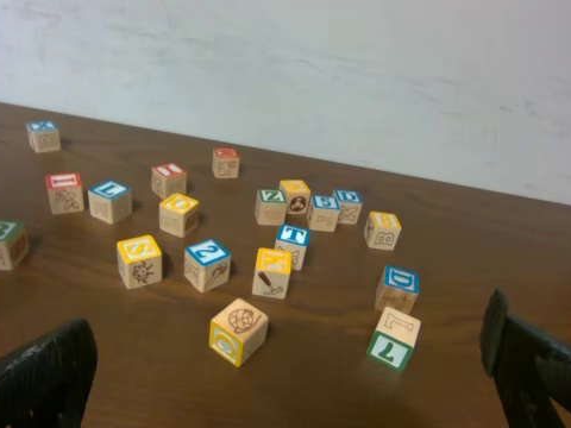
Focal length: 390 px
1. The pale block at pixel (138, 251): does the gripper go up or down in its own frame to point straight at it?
Down.
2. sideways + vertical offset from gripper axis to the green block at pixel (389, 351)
3.1 inches right, then 5.8 inches down.
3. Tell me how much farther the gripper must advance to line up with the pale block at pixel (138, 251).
8.0 inches.
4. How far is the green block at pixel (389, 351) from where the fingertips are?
8.9 inches.
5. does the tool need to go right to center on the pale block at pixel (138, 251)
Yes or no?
No.
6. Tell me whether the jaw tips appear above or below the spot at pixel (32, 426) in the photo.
Above.
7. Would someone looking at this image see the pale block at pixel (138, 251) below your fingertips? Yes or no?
No.
